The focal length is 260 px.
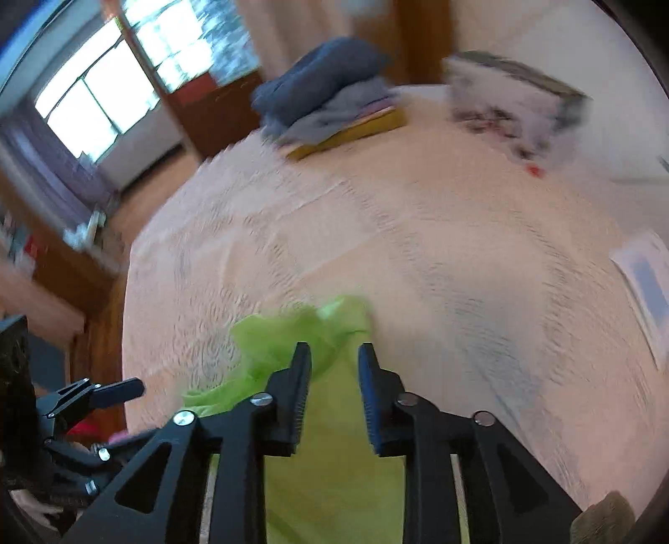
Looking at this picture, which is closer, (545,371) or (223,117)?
(545,371)

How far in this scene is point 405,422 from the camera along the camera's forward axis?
0.07 metres

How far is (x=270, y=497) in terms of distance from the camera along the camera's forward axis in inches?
6.37

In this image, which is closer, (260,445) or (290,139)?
(260,445)

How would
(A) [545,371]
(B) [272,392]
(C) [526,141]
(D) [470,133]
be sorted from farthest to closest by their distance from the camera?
(D) [470,133] > (C) [526,141] > (A) [545,371] > (B) [272,392]

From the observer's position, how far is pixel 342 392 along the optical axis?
18.5 cm

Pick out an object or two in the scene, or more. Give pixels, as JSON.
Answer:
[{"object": "window", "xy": [97, 96]}]

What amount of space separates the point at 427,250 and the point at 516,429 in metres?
0.19

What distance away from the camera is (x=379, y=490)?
0.15 m

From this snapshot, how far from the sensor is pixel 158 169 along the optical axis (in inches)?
111.64

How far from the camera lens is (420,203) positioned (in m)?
0.28

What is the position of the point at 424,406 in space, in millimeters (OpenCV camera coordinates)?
(30, 40, 74)

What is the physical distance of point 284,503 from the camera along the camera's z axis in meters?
0.16

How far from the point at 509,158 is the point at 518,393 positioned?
320 mm

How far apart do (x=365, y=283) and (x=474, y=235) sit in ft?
0.42

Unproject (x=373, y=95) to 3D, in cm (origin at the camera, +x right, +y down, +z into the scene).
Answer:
(6.5, -29.7, 32.5)

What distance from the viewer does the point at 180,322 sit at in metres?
0.29

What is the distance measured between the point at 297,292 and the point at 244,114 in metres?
1.52
